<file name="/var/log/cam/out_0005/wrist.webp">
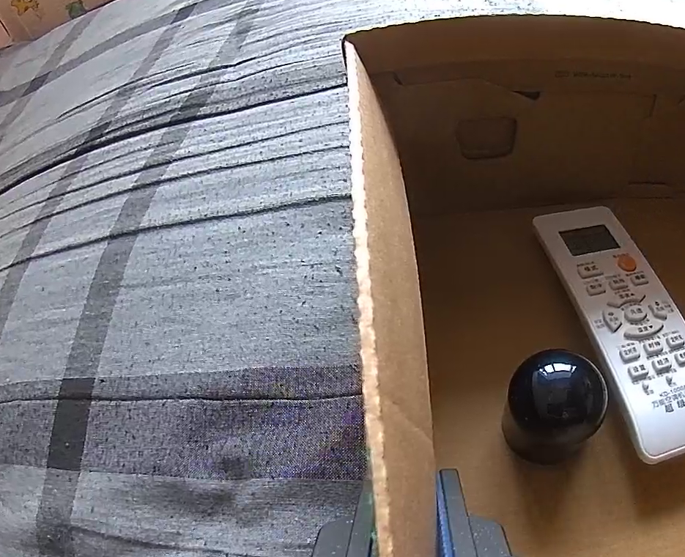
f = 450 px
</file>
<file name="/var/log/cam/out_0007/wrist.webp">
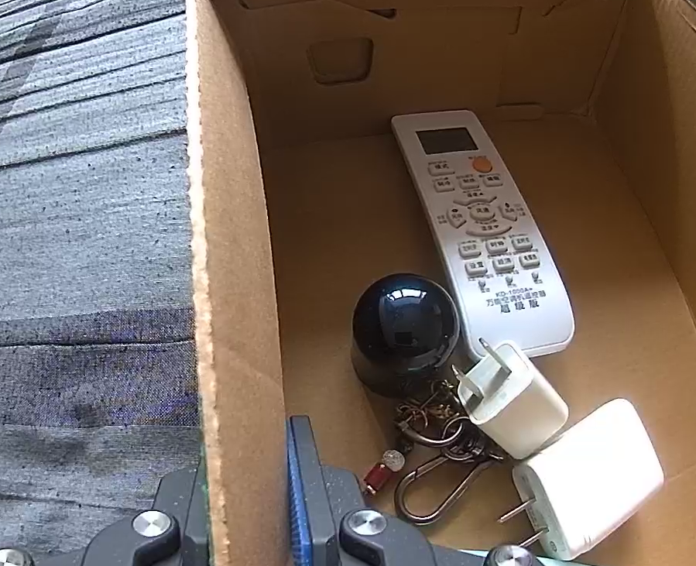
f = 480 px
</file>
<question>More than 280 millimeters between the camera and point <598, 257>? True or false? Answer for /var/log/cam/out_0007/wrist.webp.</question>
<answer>false</answer>
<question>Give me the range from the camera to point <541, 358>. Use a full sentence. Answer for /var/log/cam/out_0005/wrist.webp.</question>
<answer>The camera is separated from point <541, 358> by 146 millimeters.</answer>
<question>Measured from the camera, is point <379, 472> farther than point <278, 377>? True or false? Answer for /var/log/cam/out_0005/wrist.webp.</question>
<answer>false</answer>
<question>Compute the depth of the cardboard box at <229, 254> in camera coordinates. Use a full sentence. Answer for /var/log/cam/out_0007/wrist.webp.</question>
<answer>Relative to the camera, the cardboard box at <229, 254> sits at a depth of 98 millimeters.</answer>
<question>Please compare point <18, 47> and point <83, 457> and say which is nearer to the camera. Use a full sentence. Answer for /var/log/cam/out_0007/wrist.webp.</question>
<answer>Comparing how far point <18, 47> and point <83, 457> are from the camera, the nearer is point <83, 457>.</answer>
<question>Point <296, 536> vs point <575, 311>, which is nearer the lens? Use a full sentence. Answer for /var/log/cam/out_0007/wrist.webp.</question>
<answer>Of point <575, 311> and point <296, 536>, the one nearer the lens is point <296, 536>.</answer>
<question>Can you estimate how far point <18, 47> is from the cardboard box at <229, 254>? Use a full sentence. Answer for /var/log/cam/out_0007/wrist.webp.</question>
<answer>distance from the cardboard box at <229, 254> to point <18, 47> is roughly 365 millimeters</answer>
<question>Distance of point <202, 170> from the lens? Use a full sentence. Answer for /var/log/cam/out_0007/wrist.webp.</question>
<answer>The distance between the lens and point <202, 170> is 95 millimeters.</answer>
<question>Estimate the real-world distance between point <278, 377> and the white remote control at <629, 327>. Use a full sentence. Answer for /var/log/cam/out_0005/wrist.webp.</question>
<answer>Measured point to point, point <278, 377> and the white remote control at <629, 327> are 156 millimeters apart.</answer>
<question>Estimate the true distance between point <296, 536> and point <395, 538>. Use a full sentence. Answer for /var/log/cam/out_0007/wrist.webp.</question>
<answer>A string stretched from point <296, 536> to point <395, 538> would measure 19 millimeters.</answer>
